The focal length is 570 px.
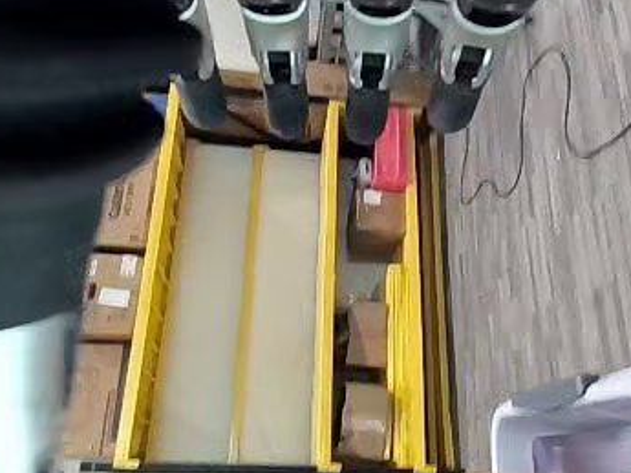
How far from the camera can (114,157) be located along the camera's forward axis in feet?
0.27

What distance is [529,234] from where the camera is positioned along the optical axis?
5.959 ft

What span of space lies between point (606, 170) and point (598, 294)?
30.9cm

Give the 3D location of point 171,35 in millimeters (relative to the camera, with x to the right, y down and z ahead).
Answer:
(-20, -27, 79)

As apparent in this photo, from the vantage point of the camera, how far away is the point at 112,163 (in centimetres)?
8.1

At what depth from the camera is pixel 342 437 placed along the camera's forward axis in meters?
2.23

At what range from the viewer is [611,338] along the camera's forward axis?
133.3cm

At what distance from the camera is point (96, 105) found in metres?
0.08

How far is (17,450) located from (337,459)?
7.550ft

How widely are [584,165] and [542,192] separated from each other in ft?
0.74

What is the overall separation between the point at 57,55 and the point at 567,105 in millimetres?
1799

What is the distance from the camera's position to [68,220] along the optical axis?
0.08 m

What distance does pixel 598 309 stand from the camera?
1.40 metres

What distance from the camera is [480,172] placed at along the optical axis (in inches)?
89.89

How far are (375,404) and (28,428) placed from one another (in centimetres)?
228.6

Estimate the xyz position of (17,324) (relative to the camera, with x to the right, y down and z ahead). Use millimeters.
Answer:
(-64, 19, 121)

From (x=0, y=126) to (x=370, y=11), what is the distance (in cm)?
13.7

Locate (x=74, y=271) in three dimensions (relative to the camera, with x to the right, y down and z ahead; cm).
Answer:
(-5.5, 0.8, 12.8)
